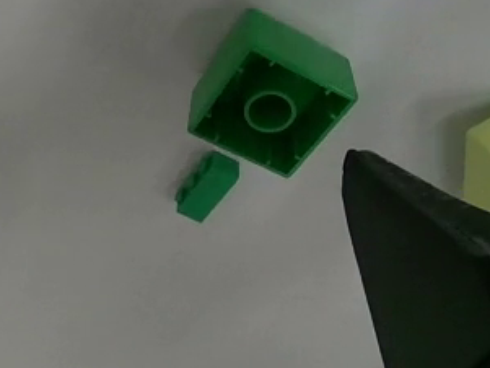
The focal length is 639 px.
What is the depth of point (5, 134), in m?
0.20
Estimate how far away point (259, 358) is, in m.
0.26
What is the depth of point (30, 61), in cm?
18.6
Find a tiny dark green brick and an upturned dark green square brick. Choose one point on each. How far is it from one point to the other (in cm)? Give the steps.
Tiny dark green brick: pixel (205, 186), depth ≈ 20.0 cm
Upturned dark green square brick: pixel (274, 92), depth ≈ 15.9 cm
Difference across the image ≈ 3.3 cm
Depth difference = 20.0 - 15.9 = 4.1 cm
Total distance = sqrt(difference across the image^2 + depth difference^2) = sqrt(3.3^2 + 4.1^2) = 5.3 cm
